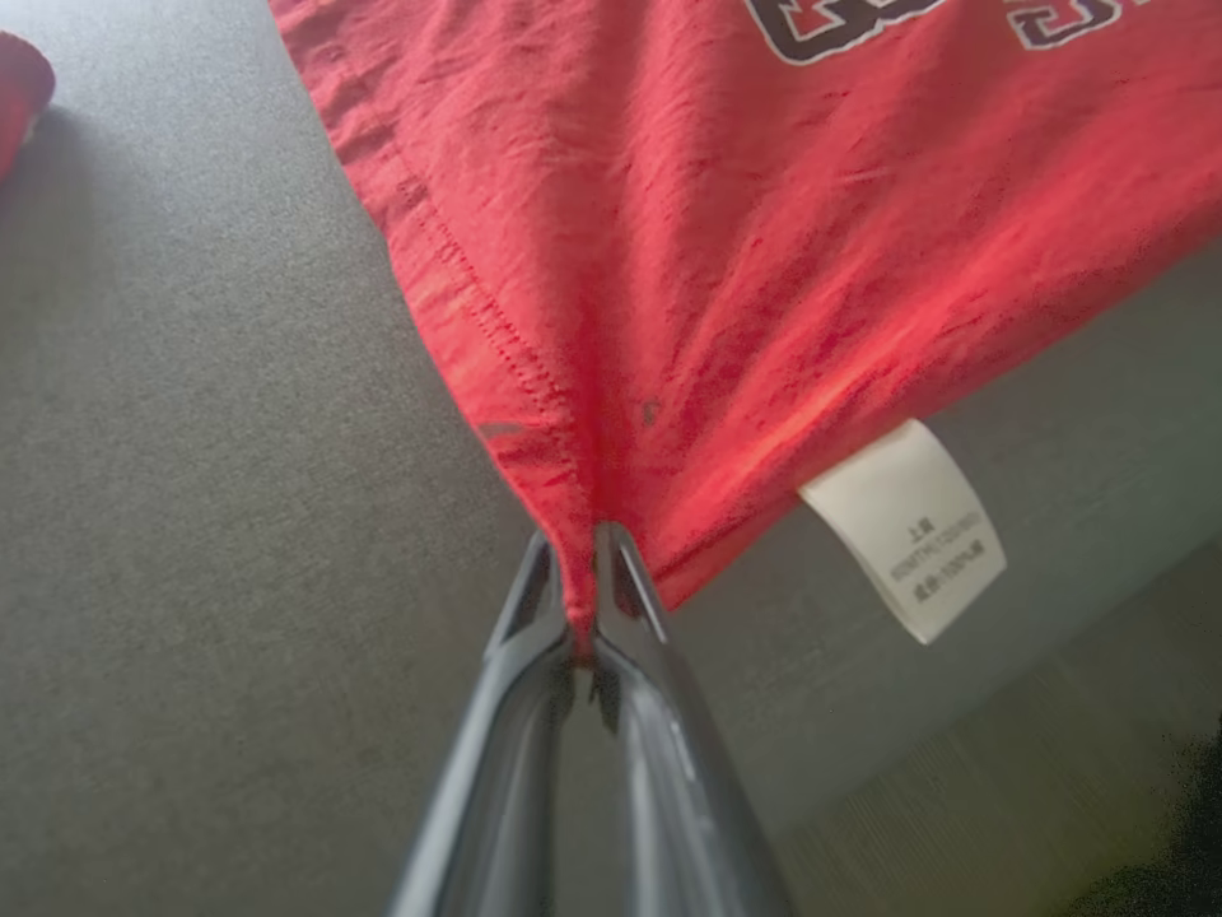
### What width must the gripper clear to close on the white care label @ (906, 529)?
Around 3.1 cm.

